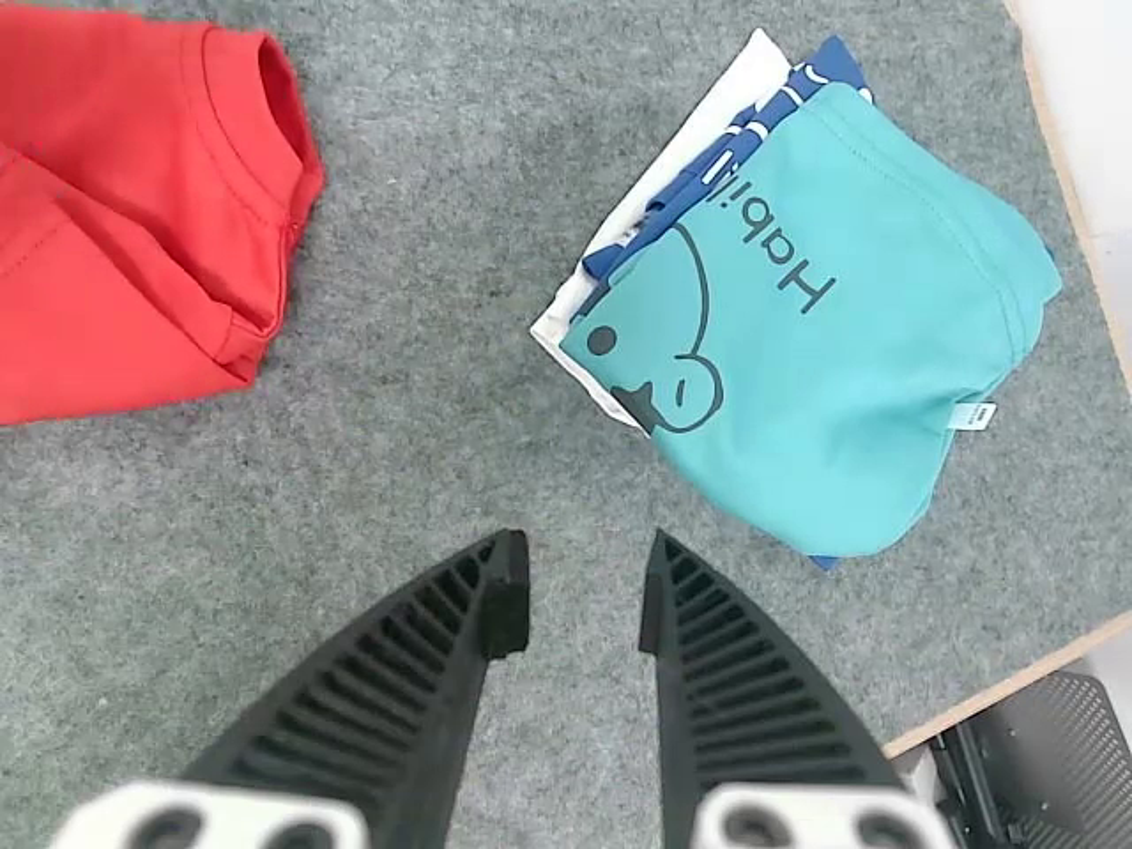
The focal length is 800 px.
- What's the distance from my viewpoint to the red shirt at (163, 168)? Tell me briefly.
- 25.8 centimetres.
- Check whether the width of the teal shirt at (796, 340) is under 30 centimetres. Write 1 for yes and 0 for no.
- 1
